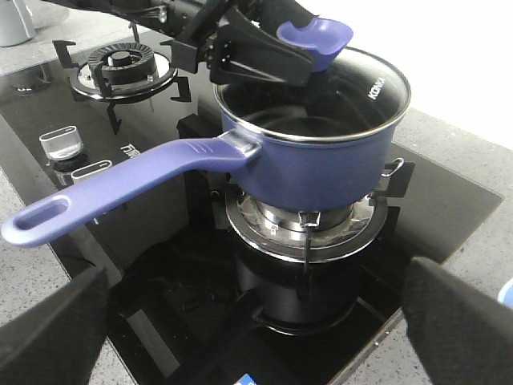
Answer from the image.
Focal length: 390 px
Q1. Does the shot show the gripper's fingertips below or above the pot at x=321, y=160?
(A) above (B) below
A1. B

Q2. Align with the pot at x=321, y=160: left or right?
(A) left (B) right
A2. B

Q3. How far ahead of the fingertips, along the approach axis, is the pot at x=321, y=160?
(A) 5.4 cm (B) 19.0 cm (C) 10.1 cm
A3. B

